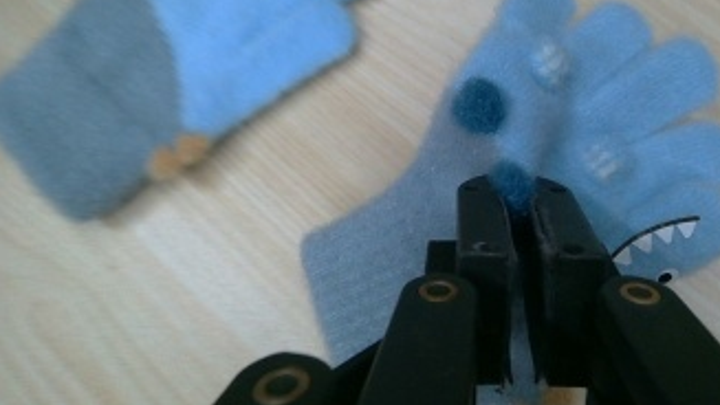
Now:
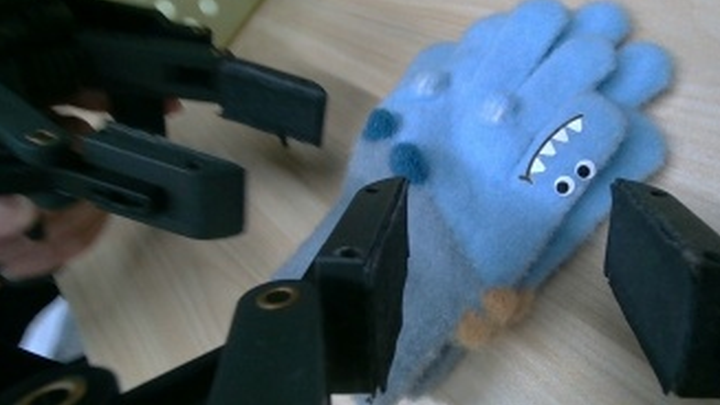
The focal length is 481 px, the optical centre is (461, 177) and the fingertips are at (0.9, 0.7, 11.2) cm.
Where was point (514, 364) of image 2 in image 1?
[185, 199]
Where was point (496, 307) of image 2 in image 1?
[184, 148]
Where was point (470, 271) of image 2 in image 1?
[170, 117]
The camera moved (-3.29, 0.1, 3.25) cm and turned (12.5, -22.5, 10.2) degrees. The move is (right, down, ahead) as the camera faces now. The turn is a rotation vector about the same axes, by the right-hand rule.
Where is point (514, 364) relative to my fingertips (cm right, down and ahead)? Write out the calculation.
Match in image 1: (185, 199)
Lens distortion: small
Corrected for the turn = (185, 199) rotated by (-12.5, 22.5, -10.2) degrees = (409, 327)
Shift in x = 409 − 514 = -105 px
Pixels from centre = 409 − 461 = -52 px
Depth = (focal length × move right − pixels from centre × move ahead) / shift = (481 × (-3.29) − (-52) × 3.25) / (-105) = (-1582.49 − (-169)) / (-105) = -1413.49 / (-105) = 13.5 cm
Right of the camera = (x − centre x) × depth / focal length = (514 − 461) × 13.5 / 481 = 1.5 cm
Down from the camera = (y − centre y) × depth / focal length = (364 − 177) × 13.5 / 481 = 5.2 cm
From the fingertips = (right, down, depth) − fingertips = (1.5, 5.2, 13.5) − (0.9, 0.7, 11.2) = (0.6, 4.5, 2.3) cm
Between the fingers? no
